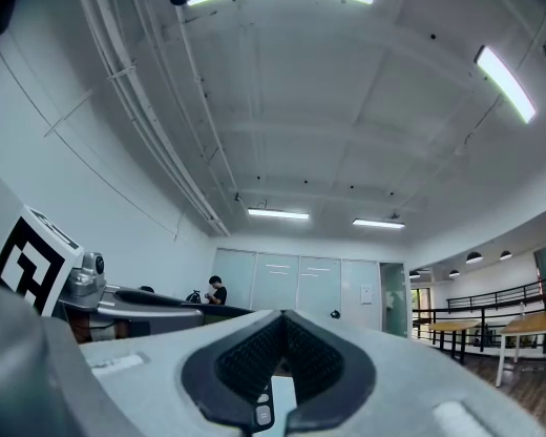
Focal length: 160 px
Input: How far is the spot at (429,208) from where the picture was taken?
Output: The camera is 2.99 m from the spot at (429,208).
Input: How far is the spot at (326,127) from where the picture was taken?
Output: The camera is 2.18 m from the spot at (326,127).
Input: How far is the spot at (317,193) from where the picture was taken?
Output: The camera is 3.38 m from the spot at (317,193).
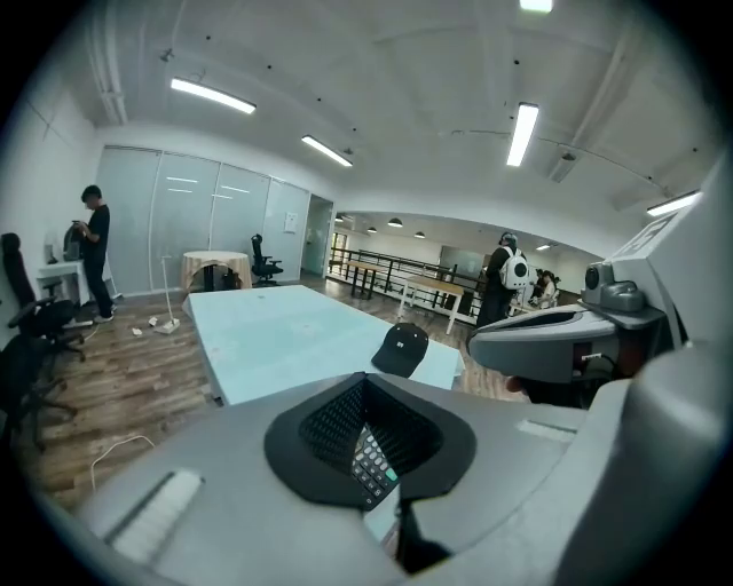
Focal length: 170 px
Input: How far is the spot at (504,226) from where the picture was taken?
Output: The camera is 2.80 m from the spot at (504,226).
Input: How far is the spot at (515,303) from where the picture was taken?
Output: The camera is 2.68 m from the spot at (515,303).
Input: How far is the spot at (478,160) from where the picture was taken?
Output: The camera is 2.78 m from the spot at (478,160).
